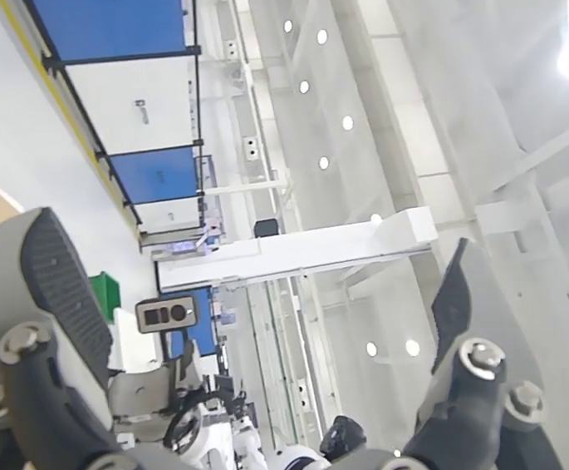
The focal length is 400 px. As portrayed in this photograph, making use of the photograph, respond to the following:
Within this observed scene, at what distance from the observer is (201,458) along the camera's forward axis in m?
0.423

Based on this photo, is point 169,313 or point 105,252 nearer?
point 169,313

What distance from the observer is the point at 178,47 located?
2.860m

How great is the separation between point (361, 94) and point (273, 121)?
1687 millimetres

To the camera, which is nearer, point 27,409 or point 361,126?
point 27,409

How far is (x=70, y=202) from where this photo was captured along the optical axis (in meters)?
3.024

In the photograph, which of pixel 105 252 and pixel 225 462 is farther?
pixel 105 252

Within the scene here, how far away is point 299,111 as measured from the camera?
283.94 inches

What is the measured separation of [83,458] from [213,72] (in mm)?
7135

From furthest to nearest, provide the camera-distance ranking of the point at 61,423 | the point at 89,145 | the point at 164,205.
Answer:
the point at 164,205 → the point at 89,145 → the point at 61,423

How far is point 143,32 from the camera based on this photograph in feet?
8.710

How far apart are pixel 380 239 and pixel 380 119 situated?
1861mm

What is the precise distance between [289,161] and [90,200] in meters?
4.070

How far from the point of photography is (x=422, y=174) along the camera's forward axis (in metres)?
5.338

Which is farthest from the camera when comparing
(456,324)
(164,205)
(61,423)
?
(164,205)

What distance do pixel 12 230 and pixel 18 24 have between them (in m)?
3.009

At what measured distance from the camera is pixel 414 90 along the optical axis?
547.7 centimetres

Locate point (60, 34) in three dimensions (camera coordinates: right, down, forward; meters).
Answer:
(-1.529, -1.369, 2.522)

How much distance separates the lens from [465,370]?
79mm

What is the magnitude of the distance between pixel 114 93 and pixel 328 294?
4971 mm

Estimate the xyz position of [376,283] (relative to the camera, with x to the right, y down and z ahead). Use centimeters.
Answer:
(148.5, 77.4, 653.3)

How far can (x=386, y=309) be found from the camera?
6.381 meters

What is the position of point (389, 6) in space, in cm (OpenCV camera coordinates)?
(150.4, -328.3, 562.0)
